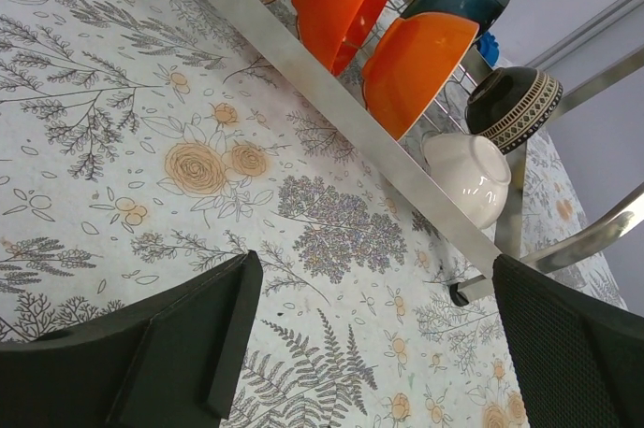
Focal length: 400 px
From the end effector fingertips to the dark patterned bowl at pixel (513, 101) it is 32.3 cm.
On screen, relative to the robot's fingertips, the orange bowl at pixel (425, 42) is higher.
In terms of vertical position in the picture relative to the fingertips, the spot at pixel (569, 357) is further down.
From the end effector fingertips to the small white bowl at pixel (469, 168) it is 21.8 cm.
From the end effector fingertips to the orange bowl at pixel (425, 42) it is 20.4 cm.
